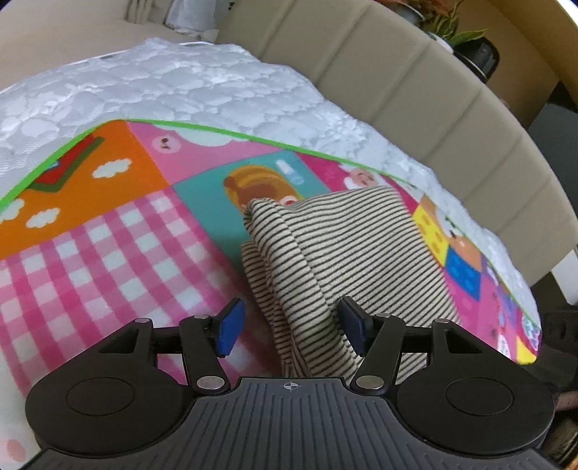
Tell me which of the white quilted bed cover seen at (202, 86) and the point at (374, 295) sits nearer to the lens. The point at (374, 295)
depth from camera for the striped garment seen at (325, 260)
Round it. 15 centimeters
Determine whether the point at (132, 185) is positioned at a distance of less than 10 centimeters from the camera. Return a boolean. False
